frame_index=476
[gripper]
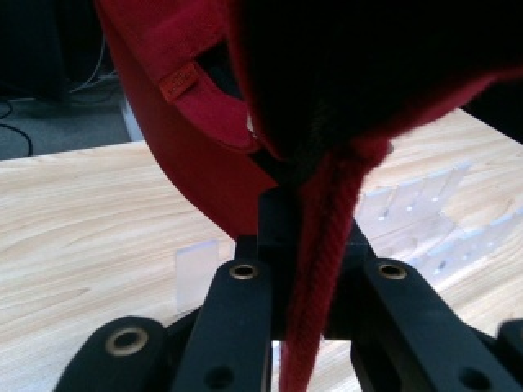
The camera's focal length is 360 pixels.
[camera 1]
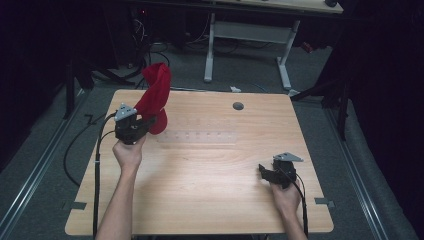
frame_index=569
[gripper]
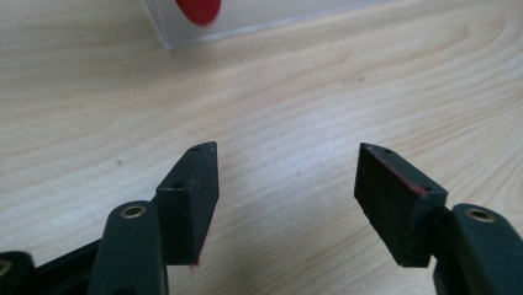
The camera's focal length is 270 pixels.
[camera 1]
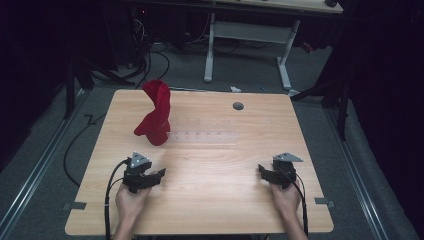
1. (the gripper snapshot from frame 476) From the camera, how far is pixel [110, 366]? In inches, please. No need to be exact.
2 inches.
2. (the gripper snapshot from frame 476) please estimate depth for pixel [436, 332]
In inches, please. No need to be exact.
2 inches, roughly.
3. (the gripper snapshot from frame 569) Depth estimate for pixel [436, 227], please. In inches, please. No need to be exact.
That's 3 inches.
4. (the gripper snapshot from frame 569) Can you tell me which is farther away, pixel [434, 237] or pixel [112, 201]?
That's pixel [112, 201].
